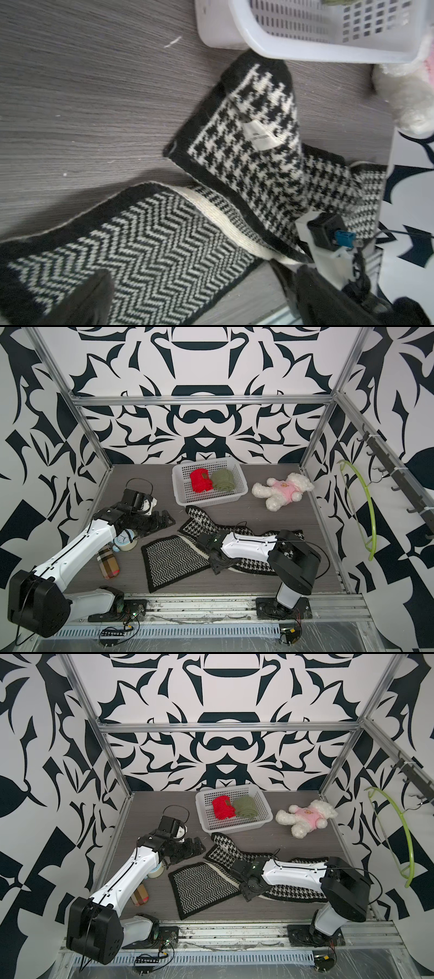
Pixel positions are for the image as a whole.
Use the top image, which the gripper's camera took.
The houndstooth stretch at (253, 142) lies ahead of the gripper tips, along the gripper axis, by 18 cm.
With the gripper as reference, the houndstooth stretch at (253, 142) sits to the right.
